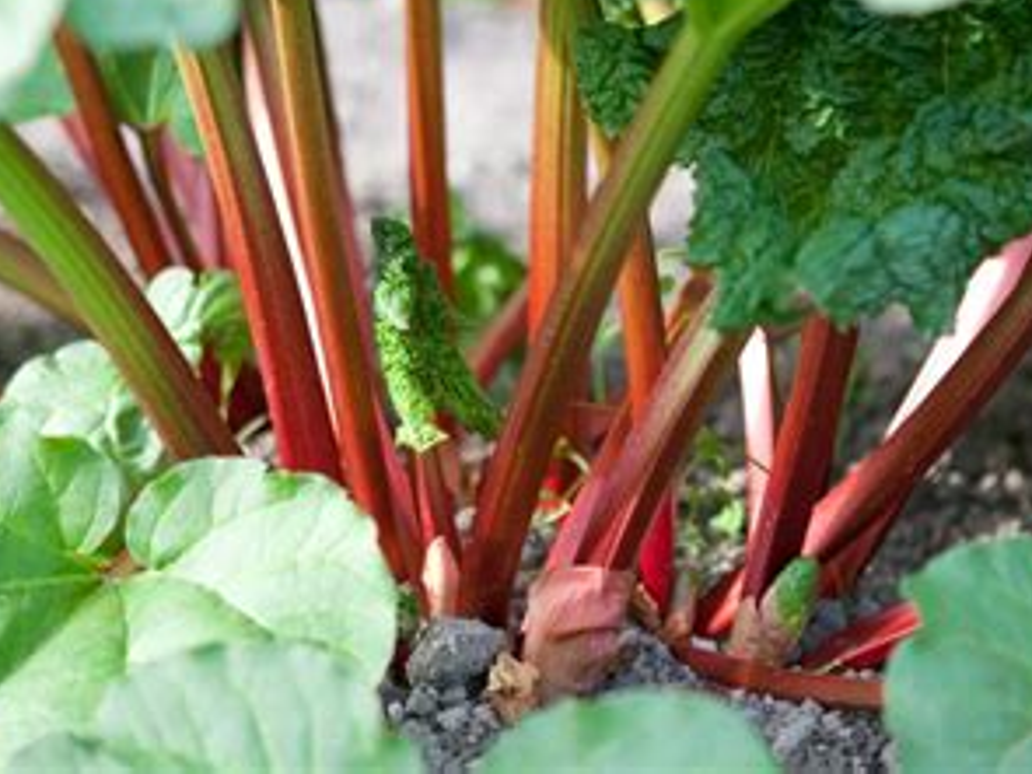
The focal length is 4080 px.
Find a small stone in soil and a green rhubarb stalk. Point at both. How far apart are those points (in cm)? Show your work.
Small stone in soil: pixel (453, 656), depth ~ 180.9 cm
Green rhubarb stalk: pixel (610, 253), depth ~ 172.4 cm
Gap in the image plane ~ 19.0 cm
Depth gap = 180.9 - 172.4 = 8.5 cm
Total distance = sqrt(gap in the image plane**2 + depth gap**2) = sqrt(19.0**2 + 8.5**2) = 20.8 cm
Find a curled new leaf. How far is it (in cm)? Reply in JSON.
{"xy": [421, 344], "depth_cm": 181.5}
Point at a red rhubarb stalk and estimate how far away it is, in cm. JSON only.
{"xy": [327, 246], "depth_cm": 181.6}
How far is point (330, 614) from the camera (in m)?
1.687
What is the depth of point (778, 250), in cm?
167.3
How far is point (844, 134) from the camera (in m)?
1.727
